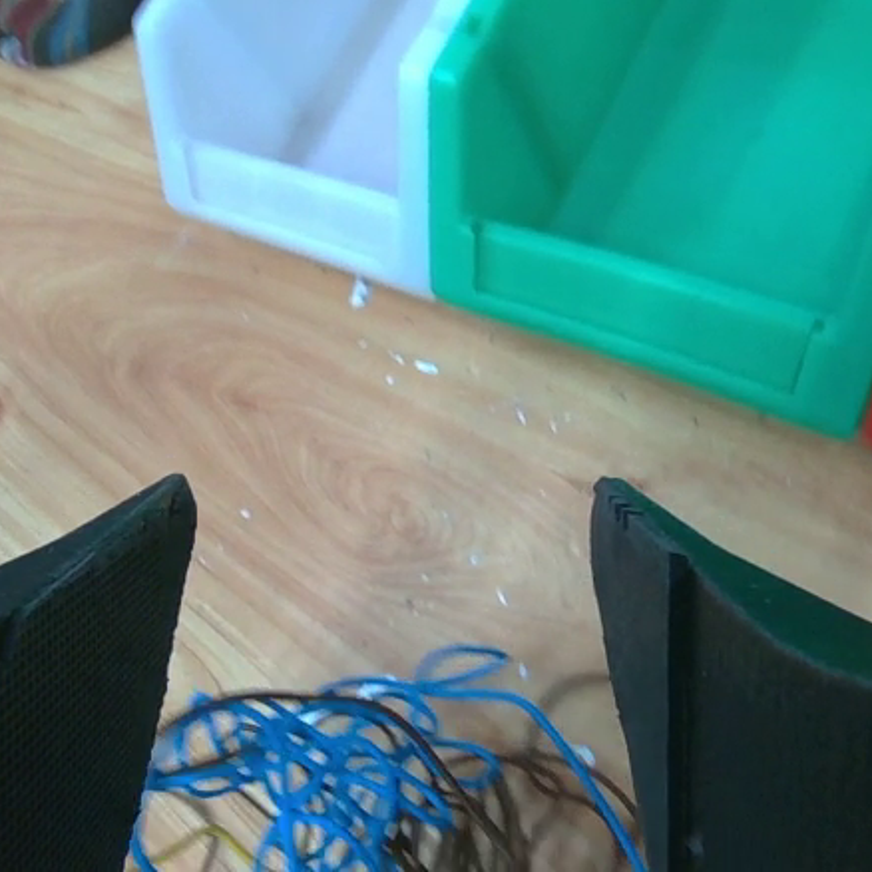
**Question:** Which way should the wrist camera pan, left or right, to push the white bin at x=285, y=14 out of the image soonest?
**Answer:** right

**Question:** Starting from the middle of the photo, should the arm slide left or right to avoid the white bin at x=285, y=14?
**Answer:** right

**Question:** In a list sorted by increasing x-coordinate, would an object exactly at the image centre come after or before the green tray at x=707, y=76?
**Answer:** before

